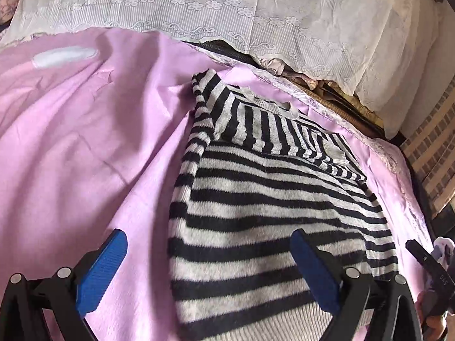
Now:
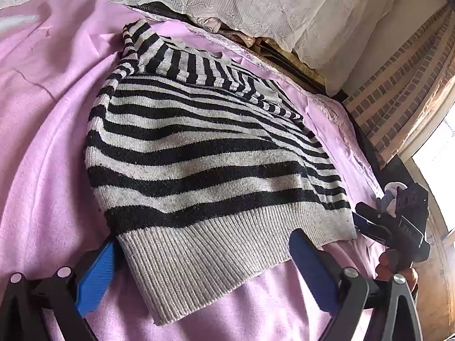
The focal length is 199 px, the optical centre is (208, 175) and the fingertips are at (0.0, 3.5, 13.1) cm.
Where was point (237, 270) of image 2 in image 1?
out of view
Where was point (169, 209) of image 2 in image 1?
[243, 305]
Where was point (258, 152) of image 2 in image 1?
[329, 246]
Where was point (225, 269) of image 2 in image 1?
out of view
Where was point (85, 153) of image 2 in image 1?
[170, 264]
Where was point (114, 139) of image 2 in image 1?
[195, 236]
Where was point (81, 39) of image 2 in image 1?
[150, 98]
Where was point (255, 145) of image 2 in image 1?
[327, 238]
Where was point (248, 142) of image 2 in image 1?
[321, 235]
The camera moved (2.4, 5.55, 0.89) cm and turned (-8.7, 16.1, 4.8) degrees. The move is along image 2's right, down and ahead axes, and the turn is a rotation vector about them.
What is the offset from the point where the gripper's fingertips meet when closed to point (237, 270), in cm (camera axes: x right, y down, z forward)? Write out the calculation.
Same point in image 1: out of view, so can't triangulate
Depth by eye ≈ 11.6 cm
Right of the camera ≈ 1.9 cm
Down from the camera ≈ 6.1 cm
From the fingertips = (right, down, depth) − fingertips = (1.9, 6.1, 11.6) − (0.0, 3.5, 13.1) = (1.9, 2.6, -1.5) cm
If I closed now, would that point be between the fingertips? no
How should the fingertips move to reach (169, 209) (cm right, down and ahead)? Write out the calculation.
Same point in image 1: (243, 305)
Lens distortion: too large to triangulate
Depth by eye ≈ 13.6 cm
Right of the camera = (x − centre x) × depth / focal length = (169 − 208) × 13.6 / 199 = -2.7 cm
Down from the camera = (y − centre y) × depth / focal length = (209 − 175) × 13.6 / 199 = 2.3 cm
From the fingertips = (right, down, depth) − fingertips = (-2.7, 2.3, 13.6) − (0.0, 3.5, 13.1) = (-2.7, -1.2, 0.5) cm
If I closed now, would that point be between the fingertips? maybe
